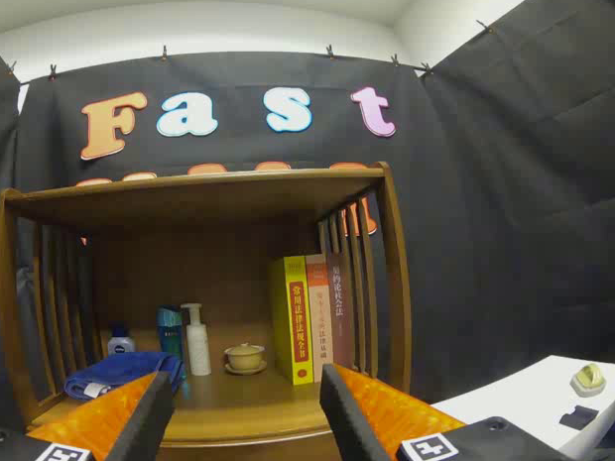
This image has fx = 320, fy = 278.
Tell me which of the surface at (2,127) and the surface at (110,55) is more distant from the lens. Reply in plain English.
Of the pair the surface at (2,127) and the surface at (110,55), the one farther out is the surface at (110,55).
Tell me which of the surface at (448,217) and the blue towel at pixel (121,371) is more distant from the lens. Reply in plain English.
Of the pair the surface at (448,217) and the blue towel at pixel (121,371), the one farther out is the surface at (448,217).
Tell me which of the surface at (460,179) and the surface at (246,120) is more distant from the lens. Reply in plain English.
Of the pair the surface at (460,179) and the surface at (246,120), the one farther out is the surface at (460,179).
